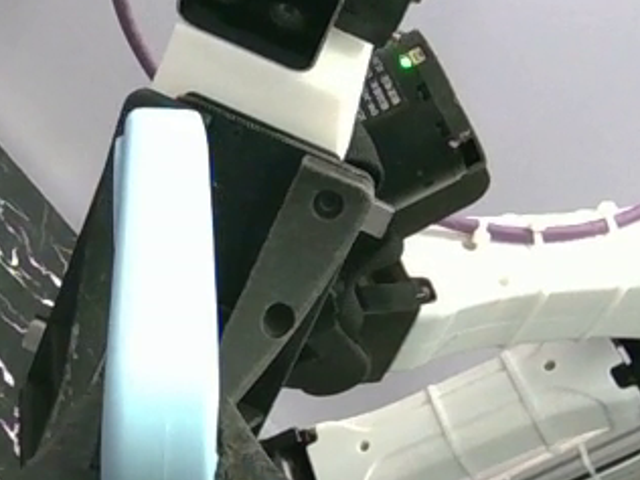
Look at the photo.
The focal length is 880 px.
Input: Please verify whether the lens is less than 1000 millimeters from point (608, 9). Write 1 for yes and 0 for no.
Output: 1
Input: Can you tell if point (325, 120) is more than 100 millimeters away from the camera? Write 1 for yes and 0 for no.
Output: 1
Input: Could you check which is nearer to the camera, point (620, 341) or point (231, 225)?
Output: Point (231, 225)
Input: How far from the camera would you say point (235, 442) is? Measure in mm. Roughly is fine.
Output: 112 millimeters
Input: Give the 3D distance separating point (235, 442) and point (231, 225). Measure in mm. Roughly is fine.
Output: 138 millimeters
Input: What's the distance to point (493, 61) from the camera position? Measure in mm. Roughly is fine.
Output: 753 millimeters
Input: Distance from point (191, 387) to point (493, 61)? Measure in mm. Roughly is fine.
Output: 697 millimeters
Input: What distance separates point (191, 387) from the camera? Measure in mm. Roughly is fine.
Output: 90 millimeters
